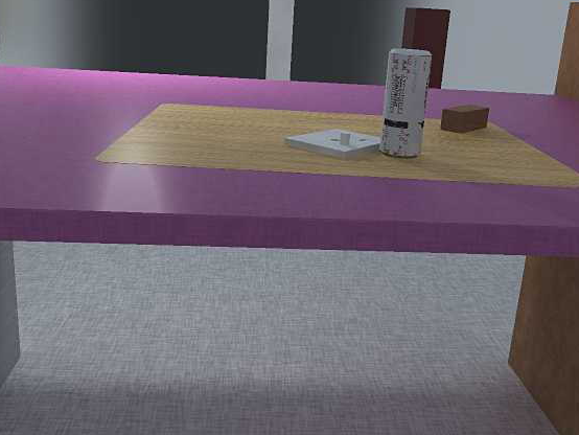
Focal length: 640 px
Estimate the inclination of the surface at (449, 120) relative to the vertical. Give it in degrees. 0 degrees
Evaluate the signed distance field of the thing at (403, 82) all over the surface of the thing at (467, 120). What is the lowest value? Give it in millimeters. 192 mm
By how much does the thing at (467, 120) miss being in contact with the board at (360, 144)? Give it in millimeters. 184 mm
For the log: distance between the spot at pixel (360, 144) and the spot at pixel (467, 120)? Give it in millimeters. 269 mm
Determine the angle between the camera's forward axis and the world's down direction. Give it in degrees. 71 degrees
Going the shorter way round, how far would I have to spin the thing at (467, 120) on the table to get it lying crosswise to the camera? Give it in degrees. 48 degrees
